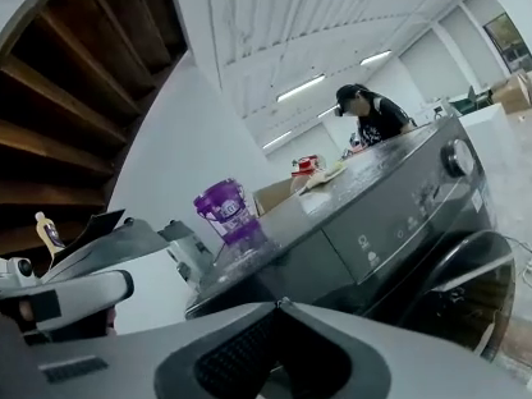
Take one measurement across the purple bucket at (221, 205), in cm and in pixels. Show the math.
True span: about 12.9 cm
Opposite edges: (208, 222), (245, 203)
Apparent span = sqrt((245 - 208)^2 + (222 - 203)^2) = 42 px
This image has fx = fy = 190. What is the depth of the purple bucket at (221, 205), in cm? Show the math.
Distance = focal length * true span / apparent span = 190 * 12.9 / 42 = 58.4 cm
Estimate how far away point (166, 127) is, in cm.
145.1
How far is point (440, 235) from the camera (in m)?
0.242
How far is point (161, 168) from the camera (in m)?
1.458
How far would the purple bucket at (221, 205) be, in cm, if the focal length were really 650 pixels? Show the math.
Distance = focal length * true span / apparent span = 650 * 12.9 / 42 = 199.6 cm
